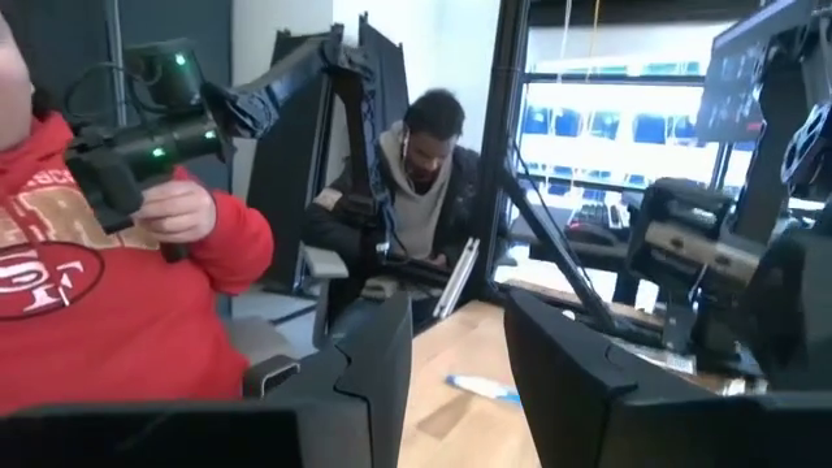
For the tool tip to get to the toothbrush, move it 6 centimetres to the right, 28 centimetres down and 29 centimetres forward.
